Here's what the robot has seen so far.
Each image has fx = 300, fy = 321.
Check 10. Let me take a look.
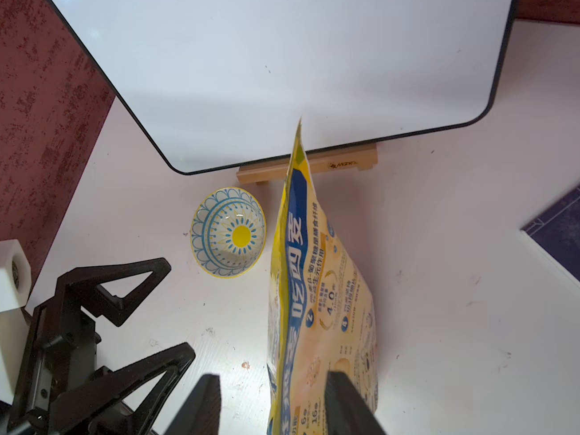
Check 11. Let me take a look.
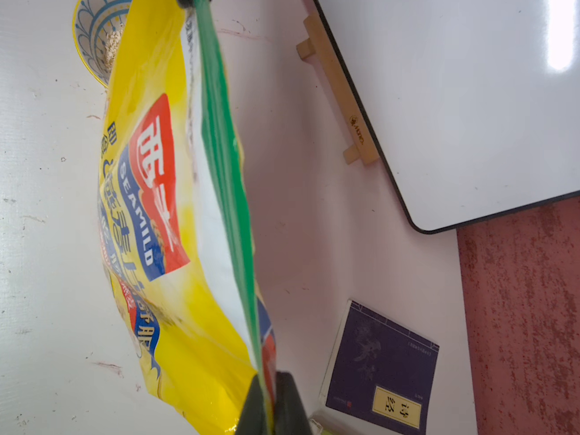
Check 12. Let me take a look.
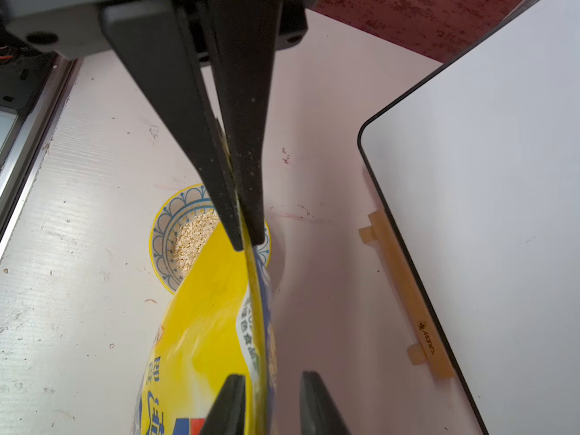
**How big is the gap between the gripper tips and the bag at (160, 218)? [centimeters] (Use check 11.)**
7.6 cm.

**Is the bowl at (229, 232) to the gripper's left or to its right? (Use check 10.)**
Left.

